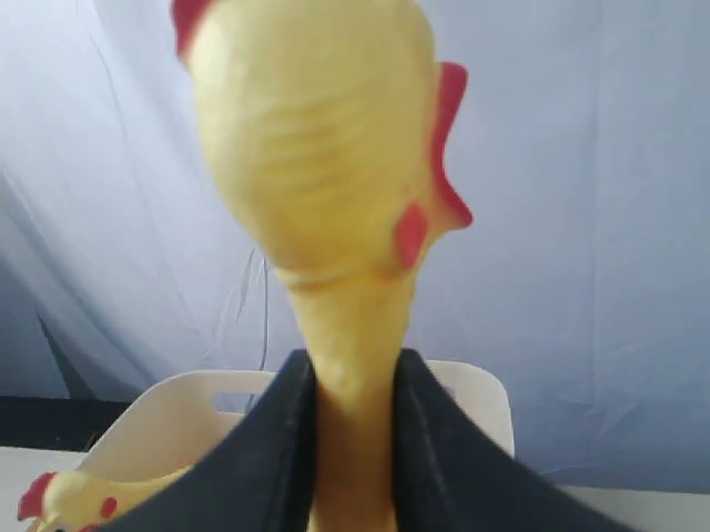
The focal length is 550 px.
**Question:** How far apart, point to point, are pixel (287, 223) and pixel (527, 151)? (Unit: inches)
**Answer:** 20.6

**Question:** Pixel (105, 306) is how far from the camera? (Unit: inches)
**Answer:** 33.0

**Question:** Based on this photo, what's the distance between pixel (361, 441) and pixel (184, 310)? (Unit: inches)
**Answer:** 28.9

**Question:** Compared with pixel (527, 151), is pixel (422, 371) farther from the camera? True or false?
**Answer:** False.

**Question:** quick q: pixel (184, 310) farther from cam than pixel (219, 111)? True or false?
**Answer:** True.

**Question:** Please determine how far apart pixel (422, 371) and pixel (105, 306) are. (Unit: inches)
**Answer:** 32.9

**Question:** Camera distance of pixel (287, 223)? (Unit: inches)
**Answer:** 3.5

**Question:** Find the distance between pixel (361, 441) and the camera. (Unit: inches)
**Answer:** 4.0

